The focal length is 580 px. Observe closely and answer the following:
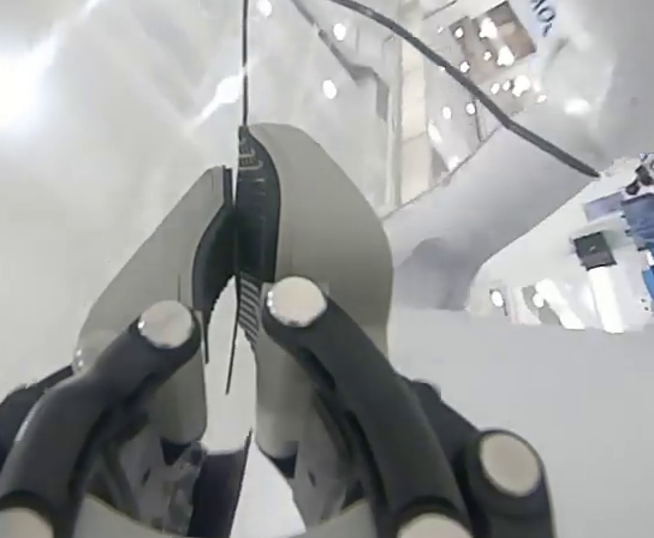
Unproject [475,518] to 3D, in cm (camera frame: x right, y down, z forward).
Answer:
(1.7, 2.8, 7.5)

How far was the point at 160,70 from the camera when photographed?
5.11 m

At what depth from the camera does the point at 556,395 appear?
413 millimetres

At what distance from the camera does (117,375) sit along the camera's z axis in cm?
7.9

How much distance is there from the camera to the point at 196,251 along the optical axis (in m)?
0.10

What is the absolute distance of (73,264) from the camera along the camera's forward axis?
4.46 metres

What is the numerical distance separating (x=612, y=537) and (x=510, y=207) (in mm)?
273

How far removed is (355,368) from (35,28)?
5272 mm

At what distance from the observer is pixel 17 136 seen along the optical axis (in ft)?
13.80

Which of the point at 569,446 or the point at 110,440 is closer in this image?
the point at 110,440

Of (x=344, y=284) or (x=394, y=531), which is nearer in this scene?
(x=394, y=531)

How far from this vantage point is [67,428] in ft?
0.23

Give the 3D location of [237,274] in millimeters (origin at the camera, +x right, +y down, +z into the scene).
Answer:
(-17, 1, 120)

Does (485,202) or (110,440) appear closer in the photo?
(110,440)

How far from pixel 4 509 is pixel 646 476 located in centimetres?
38.0

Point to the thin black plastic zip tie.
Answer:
(244, 63)

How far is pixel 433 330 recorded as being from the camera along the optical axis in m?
0.46

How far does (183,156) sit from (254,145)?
5.26 m
